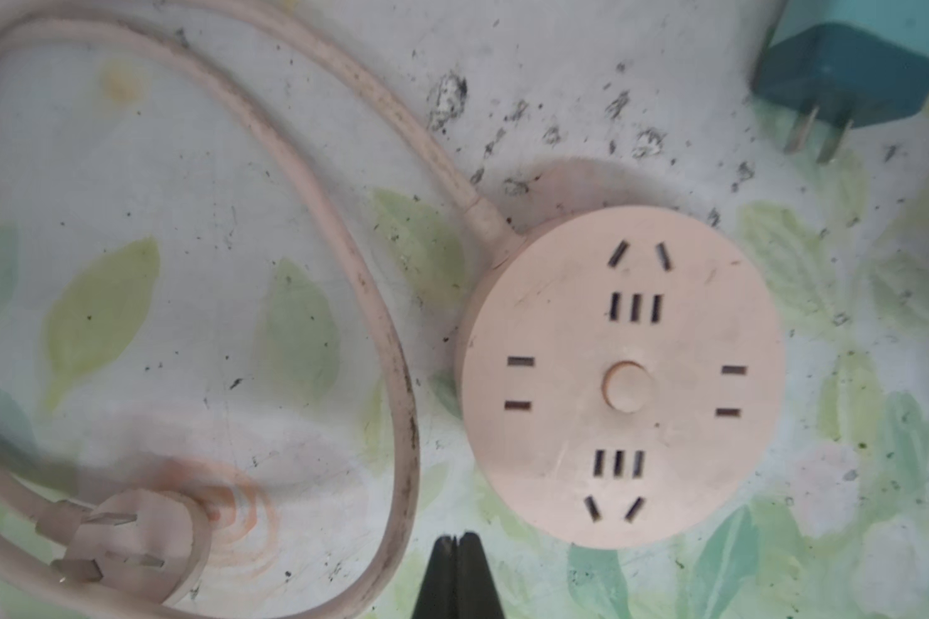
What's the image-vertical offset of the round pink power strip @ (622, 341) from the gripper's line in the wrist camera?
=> 2.7 cm up
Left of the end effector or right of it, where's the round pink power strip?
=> right
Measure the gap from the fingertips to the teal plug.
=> 17.7 cm
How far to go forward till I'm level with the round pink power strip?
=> 4.7 cm
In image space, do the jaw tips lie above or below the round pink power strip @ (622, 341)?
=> below
